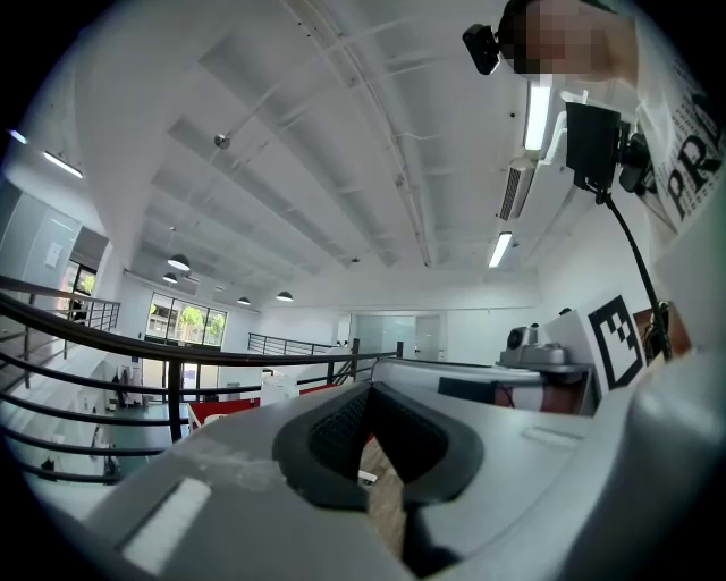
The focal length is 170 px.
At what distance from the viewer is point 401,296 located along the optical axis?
15.360ft

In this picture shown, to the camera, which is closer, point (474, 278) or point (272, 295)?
point (474, 278)

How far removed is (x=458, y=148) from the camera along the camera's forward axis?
1.567m

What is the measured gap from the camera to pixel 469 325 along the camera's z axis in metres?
3.834

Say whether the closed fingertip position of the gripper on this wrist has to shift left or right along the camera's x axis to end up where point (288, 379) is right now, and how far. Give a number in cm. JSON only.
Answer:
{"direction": "left", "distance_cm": 31.9}

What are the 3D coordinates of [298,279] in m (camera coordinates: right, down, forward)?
(-2.706, -0.604, 6.366)

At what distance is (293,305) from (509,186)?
679.4cm

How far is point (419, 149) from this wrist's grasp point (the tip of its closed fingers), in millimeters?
2540

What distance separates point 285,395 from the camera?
52.3cm

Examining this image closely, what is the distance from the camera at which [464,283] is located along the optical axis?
4046mm

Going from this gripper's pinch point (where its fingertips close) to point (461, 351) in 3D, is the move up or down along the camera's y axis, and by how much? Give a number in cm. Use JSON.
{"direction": "down", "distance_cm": 132.5}

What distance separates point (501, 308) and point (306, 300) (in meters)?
5.999

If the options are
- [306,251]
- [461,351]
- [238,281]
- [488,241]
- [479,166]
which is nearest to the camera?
[479,166]

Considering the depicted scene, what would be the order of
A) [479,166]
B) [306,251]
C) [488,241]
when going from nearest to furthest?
[479,166], [488,241], [306,251]

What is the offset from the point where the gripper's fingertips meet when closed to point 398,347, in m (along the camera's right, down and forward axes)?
(0.775, 1.314, 4.191)

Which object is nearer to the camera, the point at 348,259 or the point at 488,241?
the point at 488,241

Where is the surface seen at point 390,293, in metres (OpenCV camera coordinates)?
(0.634, -0.053, 4.830)

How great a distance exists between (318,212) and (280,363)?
315.4 cm

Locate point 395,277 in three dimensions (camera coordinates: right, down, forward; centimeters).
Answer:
(77.2, -51.2, 487.0)

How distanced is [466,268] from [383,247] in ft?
7.296

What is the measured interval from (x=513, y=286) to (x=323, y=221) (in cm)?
477.7

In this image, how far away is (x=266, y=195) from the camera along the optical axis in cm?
280.3

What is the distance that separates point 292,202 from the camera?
3051mm

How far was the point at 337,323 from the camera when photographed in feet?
18.543

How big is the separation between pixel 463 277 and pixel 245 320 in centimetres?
847.1

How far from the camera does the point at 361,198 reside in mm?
2797
